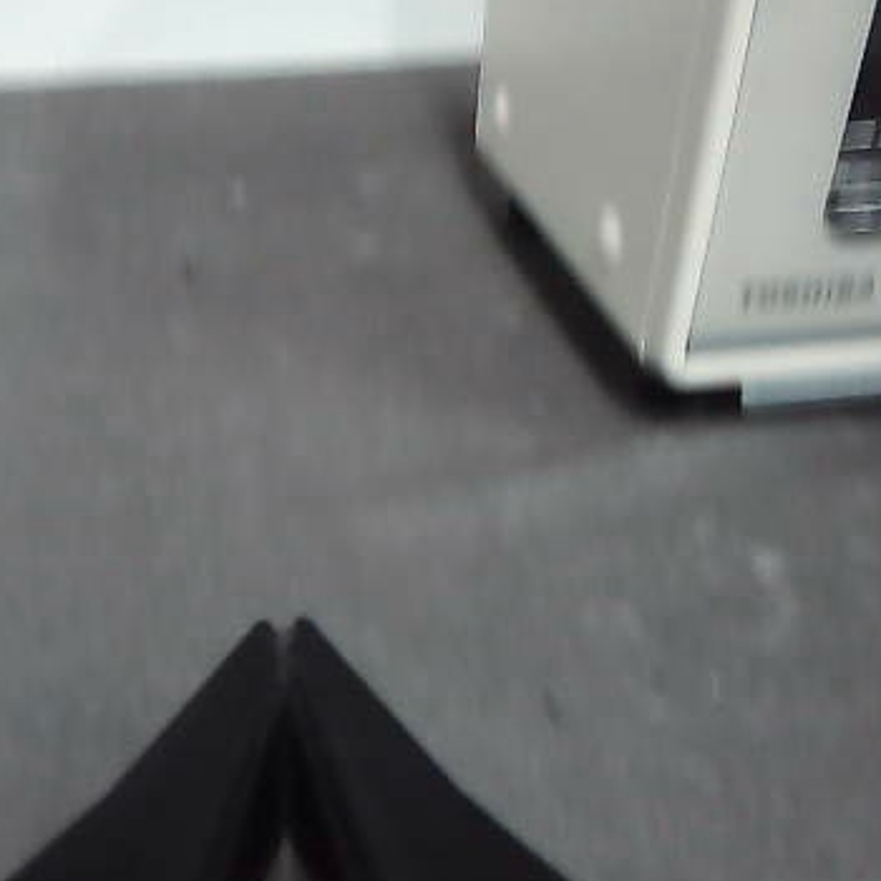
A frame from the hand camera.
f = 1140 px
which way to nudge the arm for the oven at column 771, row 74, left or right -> right
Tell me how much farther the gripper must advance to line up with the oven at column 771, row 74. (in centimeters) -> 19.8 cm
